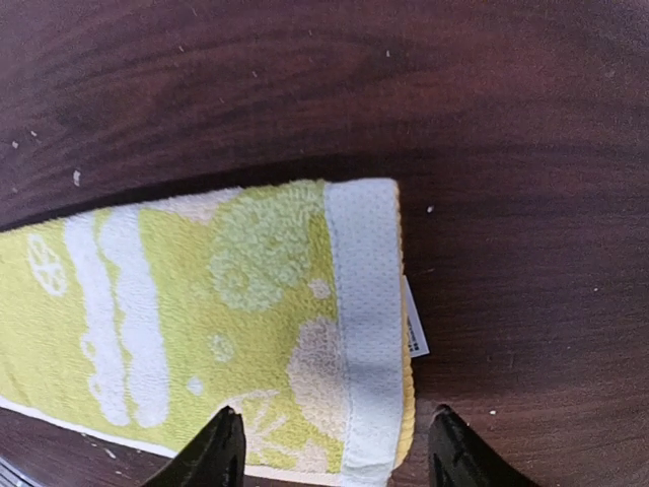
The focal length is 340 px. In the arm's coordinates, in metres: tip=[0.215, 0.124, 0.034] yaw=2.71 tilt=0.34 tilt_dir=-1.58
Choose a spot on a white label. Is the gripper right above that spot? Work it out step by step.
White label: pixel (418, 345)
Spot straight below the gripper: (342, 395)
Gap right in the image ≈ 0.026 m
Gap up in the image ≈ 0.015 m
Image right, in the arm's axes = (cos(yaw), sin(yaw)) = (cos(2.71), sin(2.71)) = (-0.908, 0.418)
Image up, in the arm's axes = (-sin(yaw), cos(yaw)) = (-0.418, -0.908)
Move = gap right × image right + gap up × image up = 0.026 × (-0.908, 0.418) + 0.015 × (-0.418, -0.908) = (-0.030, -0.003) m
New position = tip + move = (0.215, 0.124) + (-0.030, -0.003) = (0.185, 0.121) m
Length of the move = √((-0.030)² + (-0.003)²) = 0.030 m
Lined up (within 0.02 m)? 0.030 ≥ 0.02, so no
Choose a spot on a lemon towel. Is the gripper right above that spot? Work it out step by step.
Lemon towel: pixel (152, 315)
Spot straight below the gripper: (342, 395)
Gap right in the image ≈ -0.073 m
Gap up in the image ≈ 0.025 m
Image right, in the arm's axes = (cos(yaw), sin(yaw)) = (cos(2.71), sin(2.71)) = (-0.908, 0.418)
Image up, in the arm's axes = (-sin(yaw), cos(yaw)) = (-0.418, -0.908)
Move = gap right × image right + gap up × image up = -0.073 × (-0.908, 0.418) + 0.025 × (-0.418, -0.908) = (0.056, -0.053) m
New position = tip + move = (0.215, 0.124) + (0.056, -0.053) = (0.271, 0.071) m
Length of the move = √(0.056² + (-0.053)²) = 0.077 m
Lined up (within 0.02 m)? 0.077 ≥ 0.02, so no
